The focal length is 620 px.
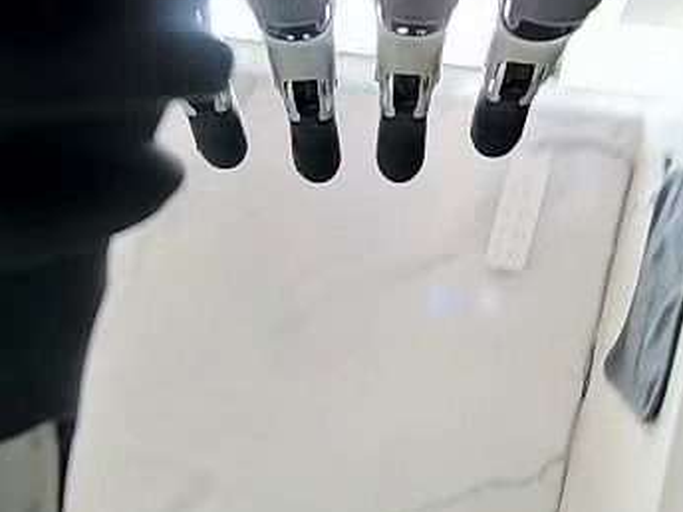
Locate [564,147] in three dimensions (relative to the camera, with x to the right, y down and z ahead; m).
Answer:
(0.379, -0.184, 1.057)

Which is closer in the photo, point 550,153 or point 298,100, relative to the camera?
point 298,100

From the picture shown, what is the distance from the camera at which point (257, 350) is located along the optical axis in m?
1.21

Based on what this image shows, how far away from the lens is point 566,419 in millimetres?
1062

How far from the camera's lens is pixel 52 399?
0.07 metres

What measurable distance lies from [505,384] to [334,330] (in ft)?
1.05

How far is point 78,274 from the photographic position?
0.214ft

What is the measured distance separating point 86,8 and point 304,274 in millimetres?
1131

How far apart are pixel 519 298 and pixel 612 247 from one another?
17.4 cm

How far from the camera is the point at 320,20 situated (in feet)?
0.37

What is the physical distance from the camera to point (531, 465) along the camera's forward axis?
3.541ft

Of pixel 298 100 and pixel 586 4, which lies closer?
pixel 586 4

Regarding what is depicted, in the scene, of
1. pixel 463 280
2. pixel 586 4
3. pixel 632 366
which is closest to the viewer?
pixel 586 4

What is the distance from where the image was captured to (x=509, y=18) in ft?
0.41

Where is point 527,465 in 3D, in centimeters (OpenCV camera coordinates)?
(32.1, 36.3, 108.2)

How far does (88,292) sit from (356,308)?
3.594 ft

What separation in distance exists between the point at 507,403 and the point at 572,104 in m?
0.53

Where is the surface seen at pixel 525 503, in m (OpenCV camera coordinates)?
(0.318, 0.429, 1.084)

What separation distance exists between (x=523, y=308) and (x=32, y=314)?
1.08m

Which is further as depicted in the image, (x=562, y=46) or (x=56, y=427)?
(x=562, y=46)

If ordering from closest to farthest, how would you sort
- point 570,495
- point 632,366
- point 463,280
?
point 632,366 < point 570,495 < point 463,280

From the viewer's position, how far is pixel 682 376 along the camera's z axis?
536 mm

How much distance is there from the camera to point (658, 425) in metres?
0.57
